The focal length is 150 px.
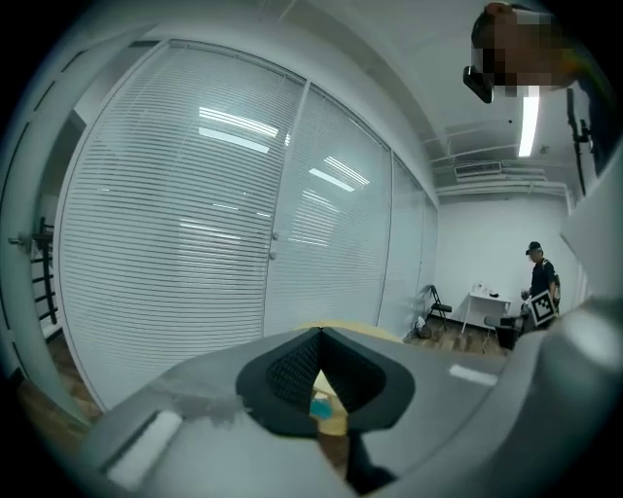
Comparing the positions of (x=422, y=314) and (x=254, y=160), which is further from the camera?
(x=422, y=314)

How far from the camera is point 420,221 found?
187.1cm

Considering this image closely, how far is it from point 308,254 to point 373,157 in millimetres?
1111

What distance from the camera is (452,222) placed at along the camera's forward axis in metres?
2.445

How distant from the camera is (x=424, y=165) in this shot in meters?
2.027

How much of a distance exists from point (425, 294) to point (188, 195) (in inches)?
131.68

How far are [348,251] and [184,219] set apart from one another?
950 millimetres

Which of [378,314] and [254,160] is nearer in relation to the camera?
[254,160]

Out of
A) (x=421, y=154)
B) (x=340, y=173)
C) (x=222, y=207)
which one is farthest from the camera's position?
(x=421, y=154)

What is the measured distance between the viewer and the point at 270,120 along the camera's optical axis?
63.0 centimetres

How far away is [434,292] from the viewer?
8.068 ft

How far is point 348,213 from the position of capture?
99.3 centimetres

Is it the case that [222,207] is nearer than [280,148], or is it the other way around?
[222,207]

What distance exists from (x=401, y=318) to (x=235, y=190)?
2.198m

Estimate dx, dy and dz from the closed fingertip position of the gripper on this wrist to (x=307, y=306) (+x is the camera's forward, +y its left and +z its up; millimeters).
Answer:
(734, 64, -265)

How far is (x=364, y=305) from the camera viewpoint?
117.8 cm

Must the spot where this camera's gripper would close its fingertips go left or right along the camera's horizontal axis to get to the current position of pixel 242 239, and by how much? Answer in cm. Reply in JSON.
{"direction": "left", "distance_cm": 34.2}

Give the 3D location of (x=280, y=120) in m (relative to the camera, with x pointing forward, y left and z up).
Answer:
(0.665, 0.207, 0.775)

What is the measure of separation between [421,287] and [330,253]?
2.066 meters

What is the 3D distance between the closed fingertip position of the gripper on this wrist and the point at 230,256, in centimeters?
62.3

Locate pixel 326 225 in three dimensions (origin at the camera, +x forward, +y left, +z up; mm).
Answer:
(892, -62, 175)

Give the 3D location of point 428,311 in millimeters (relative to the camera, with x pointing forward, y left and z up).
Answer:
(2626, -2446, -1273)

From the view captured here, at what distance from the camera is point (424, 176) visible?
199.0cm

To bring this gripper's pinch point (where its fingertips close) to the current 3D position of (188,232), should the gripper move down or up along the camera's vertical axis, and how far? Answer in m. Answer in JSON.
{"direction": "up", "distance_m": 0.138}

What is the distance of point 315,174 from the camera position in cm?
82.6

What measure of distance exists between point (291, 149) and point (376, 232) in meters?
0.908

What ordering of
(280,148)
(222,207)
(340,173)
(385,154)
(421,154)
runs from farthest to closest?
(421,154), (385,154), (340,173), (280,148), (222,207)
